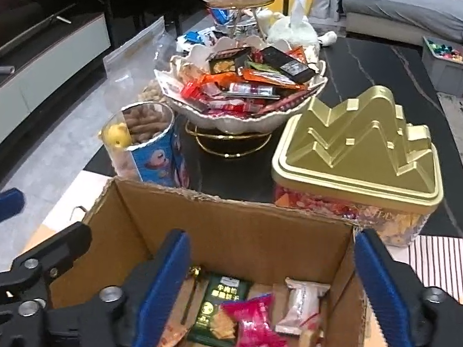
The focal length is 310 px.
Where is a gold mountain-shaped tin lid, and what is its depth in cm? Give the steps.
Pixel: (360, 152)
Opposite edges: (353, 202), (375, 86)
Span in pixels = √((375 - 353)² + (202 - 86)²) = 118 px
Actual span ≈ 12.8 cm
Depth = focal length × actual span / span in pixels = 310 × 12.8 / 118 = 33.6 cm
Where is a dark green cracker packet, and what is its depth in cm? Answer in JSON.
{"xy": [222, 289], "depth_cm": 31.6}
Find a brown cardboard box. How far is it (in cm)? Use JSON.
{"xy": [261, 243], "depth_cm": 27.1}
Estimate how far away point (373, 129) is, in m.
0.30
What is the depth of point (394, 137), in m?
0.31
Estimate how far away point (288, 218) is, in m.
0.24
